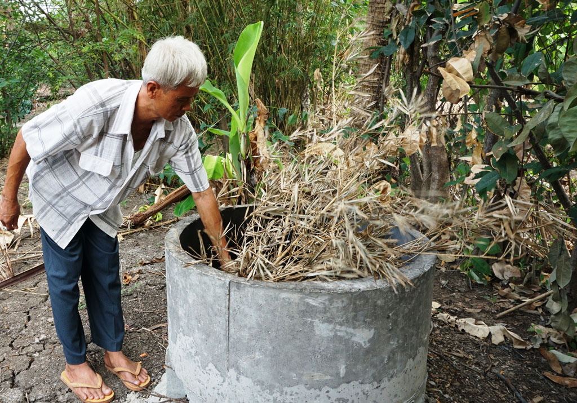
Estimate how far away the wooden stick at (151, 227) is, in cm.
317.0
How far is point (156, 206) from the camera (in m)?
3.062
